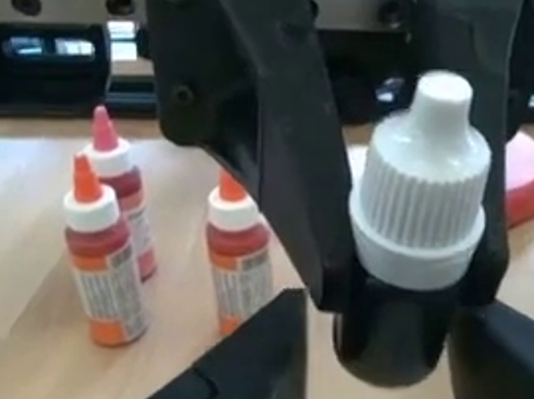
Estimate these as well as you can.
Prompt: width of the small bottle located at (99, 238)? Roughly is fine.
Response: Around 32 millimetres

